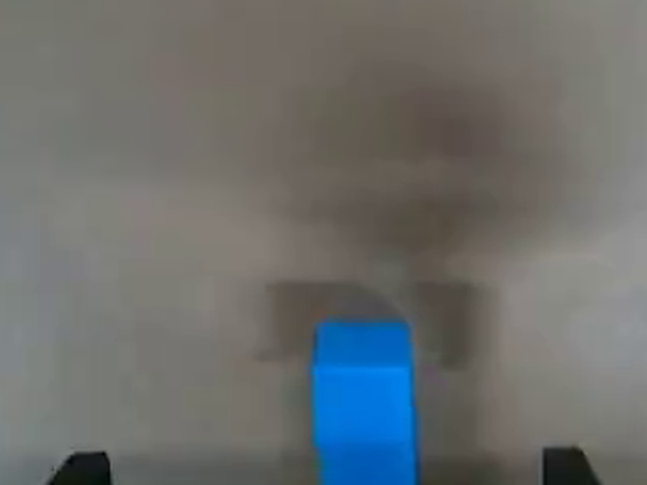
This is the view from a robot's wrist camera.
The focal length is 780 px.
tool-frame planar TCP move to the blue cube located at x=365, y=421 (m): right: 0.007 and up: 0.016
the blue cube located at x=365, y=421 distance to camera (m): 0.134
